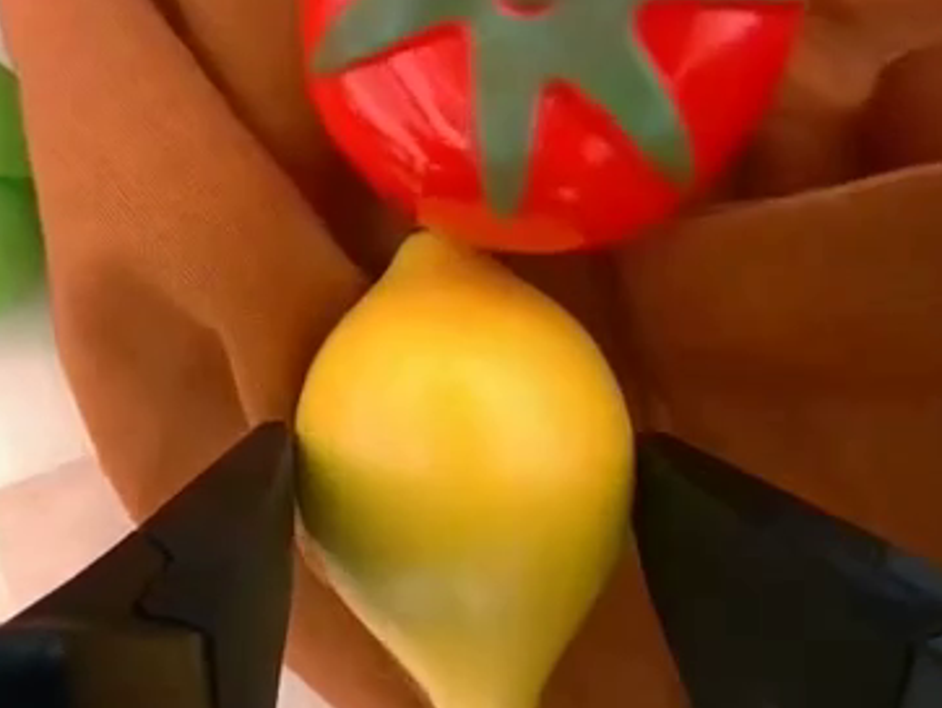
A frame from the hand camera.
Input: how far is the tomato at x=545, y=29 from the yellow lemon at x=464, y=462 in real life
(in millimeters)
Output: About 43 mm.
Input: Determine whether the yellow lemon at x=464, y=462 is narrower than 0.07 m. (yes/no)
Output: Yes.
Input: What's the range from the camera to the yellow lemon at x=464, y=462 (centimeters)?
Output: 8.8 cm from the camera.
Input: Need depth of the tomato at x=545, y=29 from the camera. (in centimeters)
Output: Roughly 7.5 cm.
